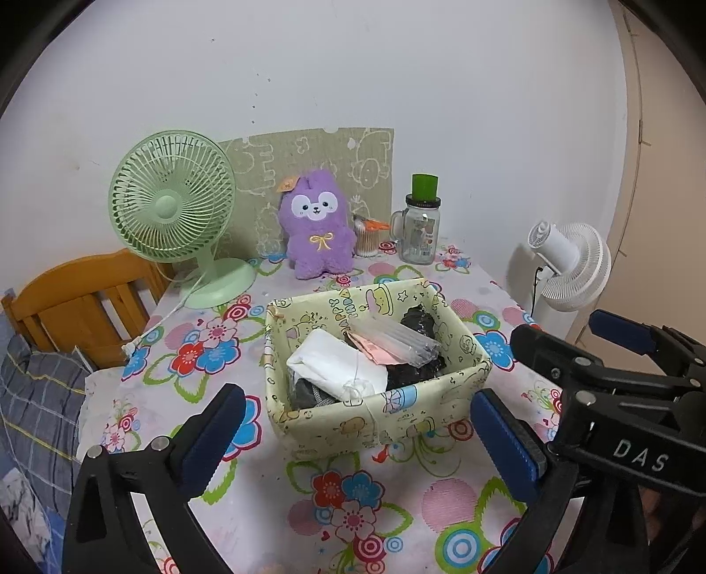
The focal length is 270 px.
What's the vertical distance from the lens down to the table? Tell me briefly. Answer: The camera is at 26.8cm.
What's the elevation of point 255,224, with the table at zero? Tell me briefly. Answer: It's 7.9cm up.
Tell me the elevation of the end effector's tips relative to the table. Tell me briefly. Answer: I'd estimate 16.1cm.
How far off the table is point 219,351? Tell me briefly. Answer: Its height is 0.0cm.
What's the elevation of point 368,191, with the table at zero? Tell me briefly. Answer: It's 12.7cm up.
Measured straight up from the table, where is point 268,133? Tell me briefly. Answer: It's 28.0cm up.
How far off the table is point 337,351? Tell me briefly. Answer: It's 9.1cm up.
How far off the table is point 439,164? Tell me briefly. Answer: It's 19.7cm up.
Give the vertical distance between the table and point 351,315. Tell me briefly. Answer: Its height is 6.4cm.
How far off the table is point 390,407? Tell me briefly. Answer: It's 9.0cm up.
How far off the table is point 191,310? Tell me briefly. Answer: Its height is 0.0cm.
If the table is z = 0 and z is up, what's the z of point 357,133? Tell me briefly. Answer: It's 26.4cm up.
